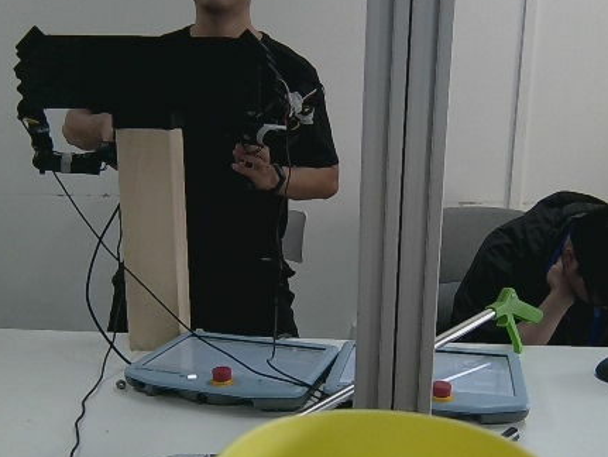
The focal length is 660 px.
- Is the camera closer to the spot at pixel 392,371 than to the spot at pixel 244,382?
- yes
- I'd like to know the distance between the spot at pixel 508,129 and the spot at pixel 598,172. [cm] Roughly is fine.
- The 3D distance between the spot at pixel 508,129 and the spot at pixel 598,172 comes to 37 centimeters.
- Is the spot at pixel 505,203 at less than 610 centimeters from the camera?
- yes
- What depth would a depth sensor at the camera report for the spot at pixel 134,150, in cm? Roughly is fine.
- The spot at pixel 134,150 appears at a camera distance of 114 centimeters.
